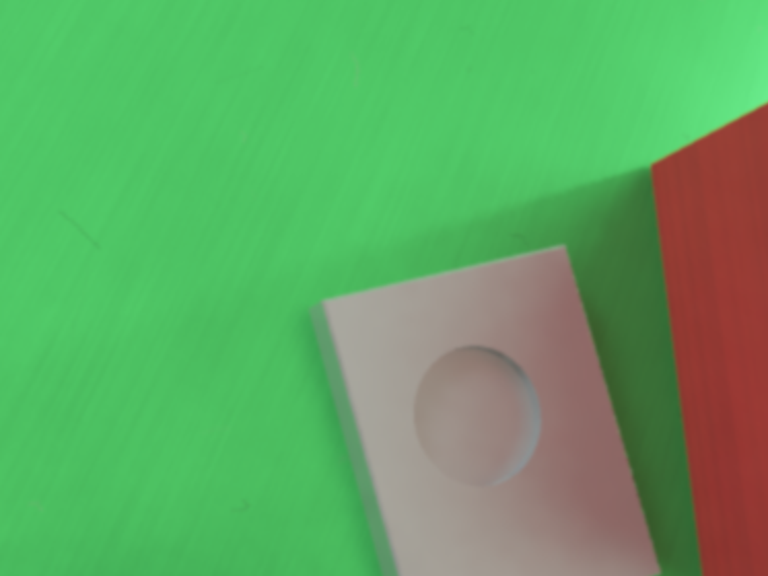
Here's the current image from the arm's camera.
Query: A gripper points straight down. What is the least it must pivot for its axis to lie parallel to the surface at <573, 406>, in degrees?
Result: 90
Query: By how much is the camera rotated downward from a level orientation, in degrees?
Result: 66
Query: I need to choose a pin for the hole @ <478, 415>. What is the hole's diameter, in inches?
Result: 1.1
